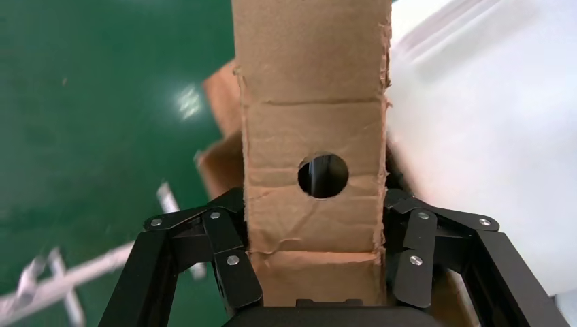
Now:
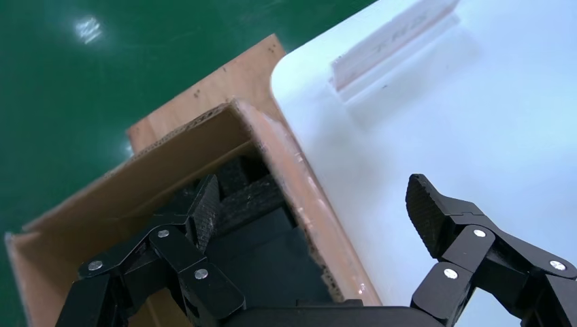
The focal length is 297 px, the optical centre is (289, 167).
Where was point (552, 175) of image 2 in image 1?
out of view
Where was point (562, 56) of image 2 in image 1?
out of view
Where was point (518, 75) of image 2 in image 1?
out of view
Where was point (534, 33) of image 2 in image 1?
out of view
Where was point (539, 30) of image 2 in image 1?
out of view
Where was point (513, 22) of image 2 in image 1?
out of view
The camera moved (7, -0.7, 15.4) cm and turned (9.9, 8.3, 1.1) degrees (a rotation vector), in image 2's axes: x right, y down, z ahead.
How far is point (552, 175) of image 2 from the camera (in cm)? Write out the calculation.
In image 1: out of view, so can't triangulate
Depth by eye: about 33.9 cm
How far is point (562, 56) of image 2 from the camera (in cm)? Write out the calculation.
In image 1: out of view, so can't triangulate
Depth by eye: about 34.1 cm
